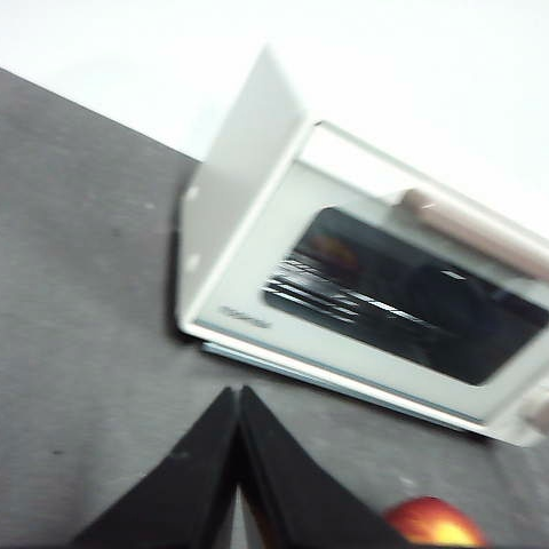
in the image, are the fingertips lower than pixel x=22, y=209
Yes.
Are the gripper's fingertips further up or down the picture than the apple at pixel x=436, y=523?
The gripper's fingertips are further up in the picture.
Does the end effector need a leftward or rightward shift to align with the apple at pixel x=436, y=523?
That's right.
